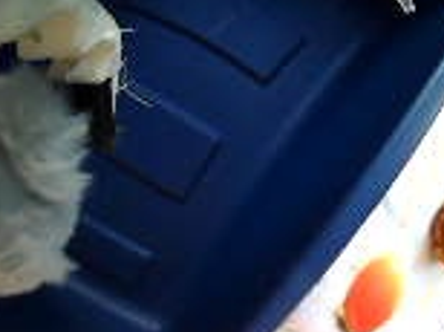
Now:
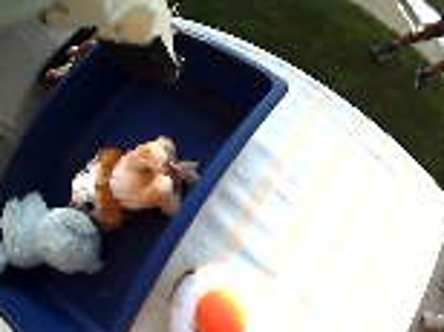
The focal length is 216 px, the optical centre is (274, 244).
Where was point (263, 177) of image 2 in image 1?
hidden
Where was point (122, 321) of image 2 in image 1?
out of view
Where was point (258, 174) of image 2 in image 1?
hidden
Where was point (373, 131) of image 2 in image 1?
out of view
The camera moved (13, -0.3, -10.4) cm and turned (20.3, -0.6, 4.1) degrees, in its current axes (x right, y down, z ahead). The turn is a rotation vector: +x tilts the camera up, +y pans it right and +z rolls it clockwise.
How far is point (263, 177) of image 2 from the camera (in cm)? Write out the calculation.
Same point in image 1: hidden, so can't triangulate
Depth ~ 28.6 cm
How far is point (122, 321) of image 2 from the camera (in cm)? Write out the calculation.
Same point in image 1: out of view, so can't triangulate
Depth ~ 16.3 cm
